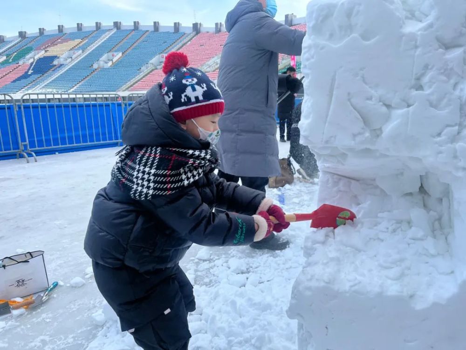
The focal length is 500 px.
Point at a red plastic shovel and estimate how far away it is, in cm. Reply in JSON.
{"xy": [322, 216], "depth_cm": 152.7}
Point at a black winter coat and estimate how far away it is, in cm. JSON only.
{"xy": [161, 220], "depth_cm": 154.8}
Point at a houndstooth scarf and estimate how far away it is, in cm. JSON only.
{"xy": [160, 169], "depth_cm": 146.3}
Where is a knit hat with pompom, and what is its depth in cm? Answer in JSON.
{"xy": [188, 90], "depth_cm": 151.4}
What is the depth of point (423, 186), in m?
1.45
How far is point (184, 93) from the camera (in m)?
1.51
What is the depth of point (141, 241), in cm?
151.9
